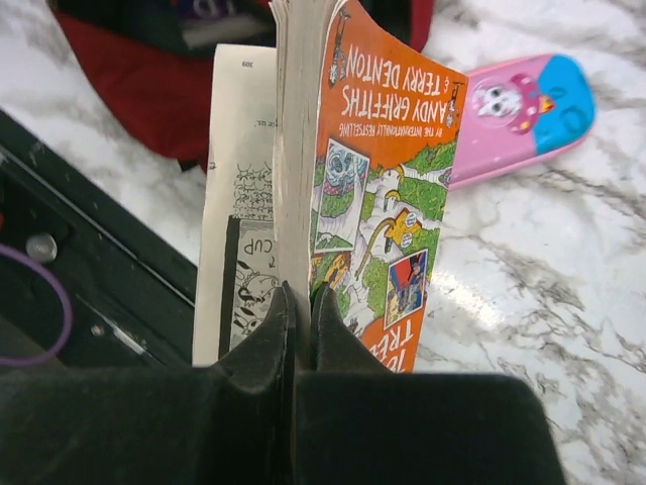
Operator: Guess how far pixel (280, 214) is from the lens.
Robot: 14.3 cm
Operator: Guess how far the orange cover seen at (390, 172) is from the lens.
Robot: 17.3 cm
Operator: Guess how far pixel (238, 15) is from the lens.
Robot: 36.6 cm
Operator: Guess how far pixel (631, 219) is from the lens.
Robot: 40.0 cm
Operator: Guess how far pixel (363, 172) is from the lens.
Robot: 15.6 cm
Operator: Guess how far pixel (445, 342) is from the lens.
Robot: 39.4 cm
